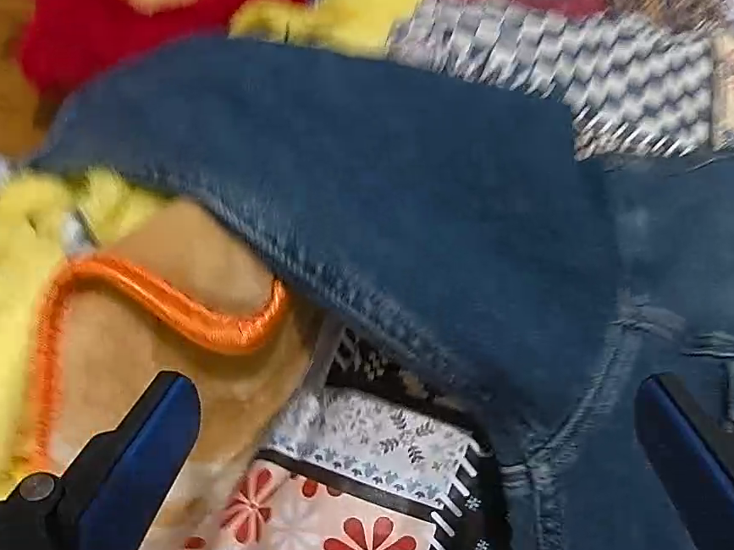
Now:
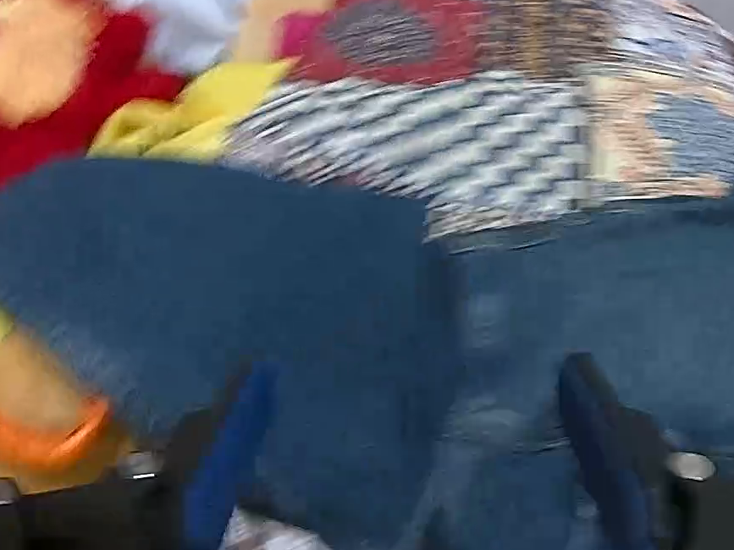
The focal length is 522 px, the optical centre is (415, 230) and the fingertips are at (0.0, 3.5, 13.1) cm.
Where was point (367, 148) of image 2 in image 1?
[525, 66]
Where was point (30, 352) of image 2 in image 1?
[204, 220]
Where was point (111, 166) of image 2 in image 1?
[270, 45]
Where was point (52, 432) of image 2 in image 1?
[235, 308]
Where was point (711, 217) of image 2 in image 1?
out of view
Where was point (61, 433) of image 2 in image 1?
[247, 310]
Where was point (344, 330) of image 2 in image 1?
[519, 221]
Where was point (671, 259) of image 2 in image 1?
out of view
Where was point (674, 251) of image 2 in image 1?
out of view
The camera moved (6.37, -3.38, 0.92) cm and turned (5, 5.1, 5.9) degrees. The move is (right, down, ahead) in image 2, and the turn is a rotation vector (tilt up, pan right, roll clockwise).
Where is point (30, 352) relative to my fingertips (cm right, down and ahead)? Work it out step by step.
Same point in image 1: (204, 220)
Lens distortion: too large to triangulate
Depth by eye: about 16.9 cm
Right of the camera: about -16.1 cm
Down from the camera: about 5.1 cm
From the fingertips = (right, down, depth) - fingertips = (-16.1, 5.1, 16.9) - (0.0, 3.5, 13.1) = (-16.1, 1.6, 3.8) cm
Between the fingers? no
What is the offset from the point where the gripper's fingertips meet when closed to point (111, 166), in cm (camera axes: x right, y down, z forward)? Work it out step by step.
Same point in image 1: (270, 45)
Lens distortion: too large to triangulate
Depth by eye: about 27.4 cm
Right of the camera: about -18.4 cm
Down from the camera: about -3.9 cm
From the fingertips = (right, down, depth) - fingertips = (-18.4, -3.9, 27.4) - (0.0, 3.5, 13.1) = (-18.4, -7.4, 14.3) cm
Between the fingers? no
